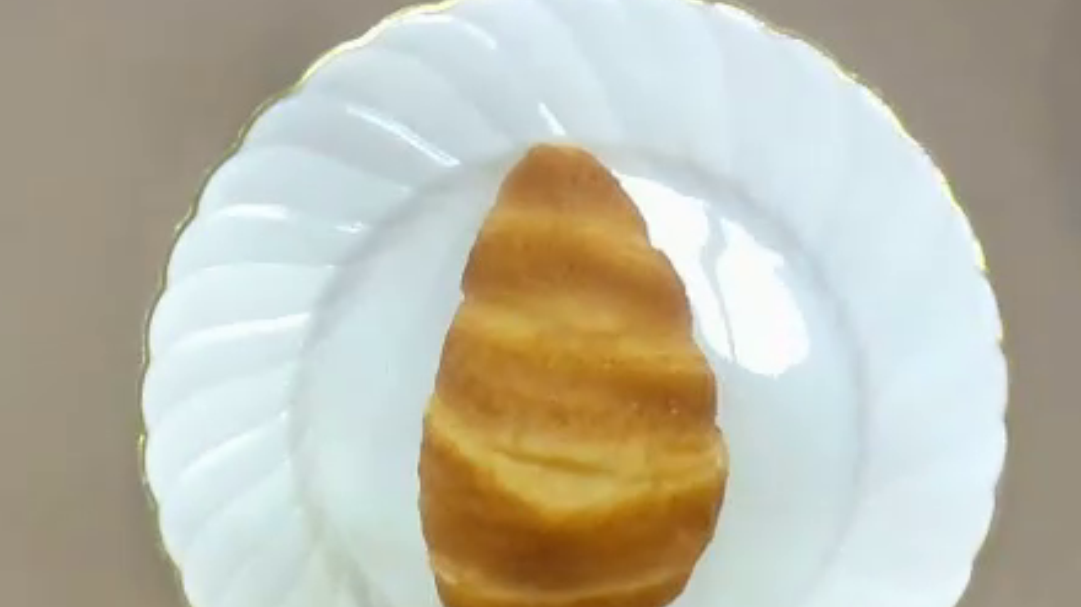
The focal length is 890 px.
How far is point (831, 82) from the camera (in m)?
0.178
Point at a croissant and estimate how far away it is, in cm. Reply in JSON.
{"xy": [573, 438], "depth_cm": 17.7}
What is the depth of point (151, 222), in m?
0.221
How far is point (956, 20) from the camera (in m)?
0.182
